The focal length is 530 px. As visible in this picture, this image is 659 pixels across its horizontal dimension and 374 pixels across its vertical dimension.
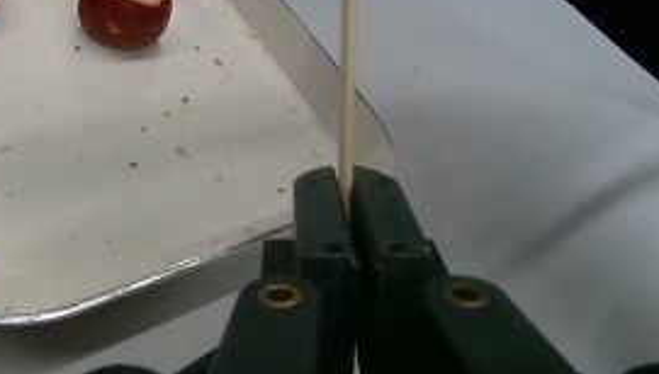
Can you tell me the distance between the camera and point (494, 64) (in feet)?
1.03

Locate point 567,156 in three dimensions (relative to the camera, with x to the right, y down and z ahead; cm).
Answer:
(12.3, -1.6, 28.3)

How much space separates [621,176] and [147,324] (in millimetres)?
264

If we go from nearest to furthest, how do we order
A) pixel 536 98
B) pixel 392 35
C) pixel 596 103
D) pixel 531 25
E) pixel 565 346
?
1. pixel 565 346
2. pixel 392 35
3. pixel 536 98
4. pixel 596 103
5. pixel 531 25

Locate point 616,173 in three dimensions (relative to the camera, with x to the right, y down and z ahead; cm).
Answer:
(15.3, -0.7, 29.5)

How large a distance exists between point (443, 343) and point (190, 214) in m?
0.10

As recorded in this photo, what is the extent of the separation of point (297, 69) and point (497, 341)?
0.16m

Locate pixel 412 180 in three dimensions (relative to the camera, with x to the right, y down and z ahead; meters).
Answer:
(0.032, -0.002, 0.212)

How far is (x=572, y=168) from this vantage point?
0.906ft

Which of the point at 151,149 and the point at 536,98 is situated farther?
the point at 536,98

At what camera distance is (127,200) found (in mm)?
144

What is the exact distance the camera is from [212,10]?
0.21 m

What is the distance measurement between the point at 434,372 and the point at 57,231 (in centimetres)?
10.4

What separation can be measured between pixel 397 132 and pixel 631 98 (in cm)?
23.1

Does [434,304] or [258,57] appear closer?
[434,304]

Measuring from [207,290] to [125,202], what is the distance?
0.111 ft

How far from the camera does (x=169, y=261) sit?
13.9 centimetres

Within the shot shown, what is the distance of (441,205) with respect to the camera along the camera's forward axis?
21.1cm

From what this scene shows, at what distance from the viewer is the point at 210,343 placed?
5.26 inches

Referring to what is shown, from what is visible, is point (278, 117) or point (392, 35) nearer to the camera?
point (278, 117)

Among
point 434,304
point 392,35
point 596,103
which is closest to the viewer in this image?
point 434,304

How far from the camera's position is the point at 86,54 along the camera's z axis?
6.65 inches

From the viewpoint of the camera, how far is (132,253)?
0.14 m
